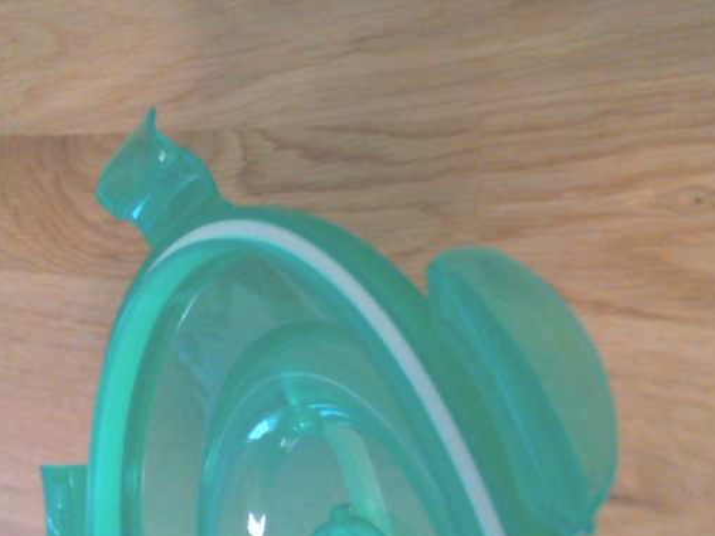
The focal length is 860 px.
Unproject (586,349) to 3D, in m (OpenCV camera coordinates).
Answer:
(0.057, 0.020, 0.216)

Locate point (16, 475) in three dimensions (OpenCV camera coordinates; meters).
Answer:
(-0.132, 0.081, 0.332)

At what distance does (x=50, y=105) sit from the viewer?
0.304 meters

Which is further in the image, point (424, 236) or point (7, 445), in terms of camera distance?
point (7, 445)

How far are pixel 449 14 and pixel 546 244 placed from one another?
0.215 feet

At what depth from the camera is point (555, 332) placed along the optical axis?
0.218m

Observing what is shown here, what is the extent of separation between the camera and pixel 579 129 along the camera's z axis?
0.702 feet

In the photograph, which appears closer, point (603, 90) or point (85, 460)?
point (603, 90)

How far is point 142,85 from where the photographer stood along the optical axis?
0.281 metres

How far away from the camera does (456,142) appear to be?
0.230 metres

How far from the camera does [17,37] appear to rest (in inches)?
12.16

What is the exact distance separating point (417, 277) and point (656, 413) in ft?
0.227

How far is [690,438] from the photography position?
20.9 cm

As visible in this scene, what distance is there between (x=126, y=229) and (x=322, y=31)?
9.9 centimetres

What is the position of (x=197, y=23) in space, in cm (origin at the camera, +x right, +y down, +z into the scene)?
(-4.9, -7.6, 26.7)

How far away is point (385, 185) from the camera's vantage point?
9.48 inches

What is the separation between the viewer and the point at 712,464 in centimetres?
20.7

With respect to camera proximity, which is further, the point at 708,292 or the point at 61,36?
the point at 61,36

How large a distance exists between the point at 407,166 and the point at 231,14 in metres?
0.075

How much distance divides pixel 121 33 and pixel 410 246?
125 millimetres

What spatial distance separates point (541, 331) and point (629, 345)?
0.021 metres
